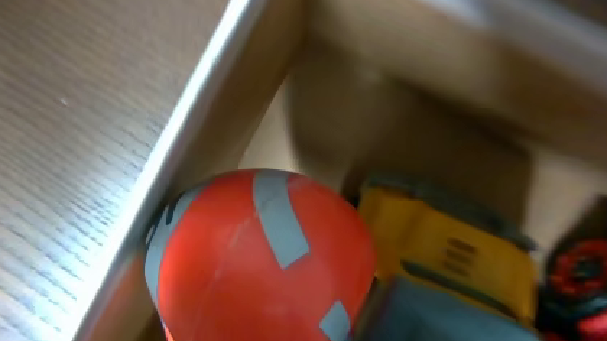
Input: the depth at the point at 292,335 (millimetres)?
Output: 71 mm
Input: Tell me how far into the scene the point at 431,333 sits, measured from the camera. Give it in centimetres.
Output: 11.8 cm
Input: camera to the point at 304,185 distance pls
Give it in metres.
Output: 0.085 m
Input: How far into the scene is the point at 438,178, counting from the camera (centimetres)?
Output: 17.7 cm
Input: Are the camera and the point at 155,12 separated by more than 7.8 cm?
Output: yes
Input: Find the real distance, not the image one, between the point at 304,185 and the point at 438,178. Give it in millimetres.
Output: 104 mm
